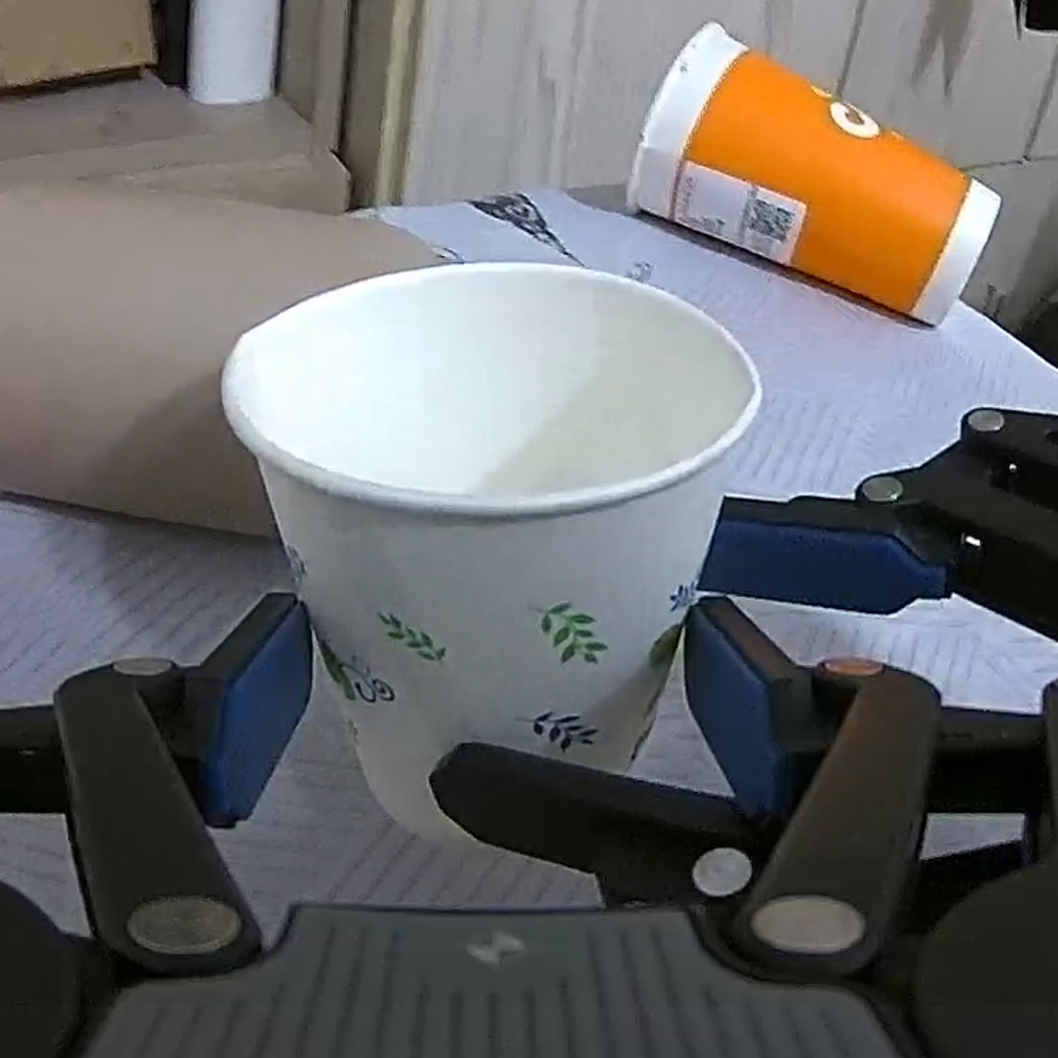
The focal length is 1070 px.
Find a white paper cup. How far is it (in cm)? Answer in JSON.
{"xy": [494, 457], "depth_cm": 16.9}
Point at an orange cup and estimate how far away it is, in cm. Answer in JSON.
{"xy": [748, 155], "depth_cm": 38.4}
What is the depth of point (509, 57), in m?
0.642
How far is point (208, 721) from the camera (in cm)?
10.5
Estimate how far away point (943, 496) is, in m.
0.162
